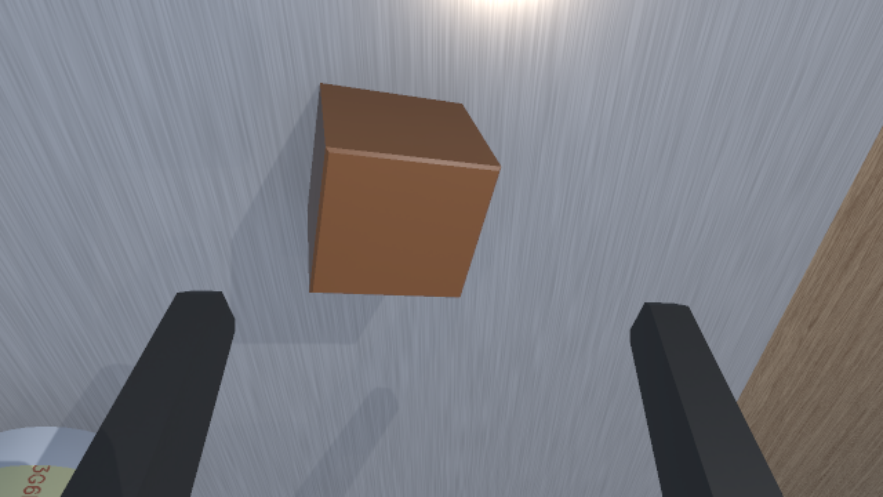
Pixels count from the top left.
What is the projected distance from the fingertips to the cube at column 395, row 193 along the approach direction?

2 cm

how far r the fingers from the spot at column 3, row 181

12 cm

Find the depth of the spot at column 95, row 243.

15 cm

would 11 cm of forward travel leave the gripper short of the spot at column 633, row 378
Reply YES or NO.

NO

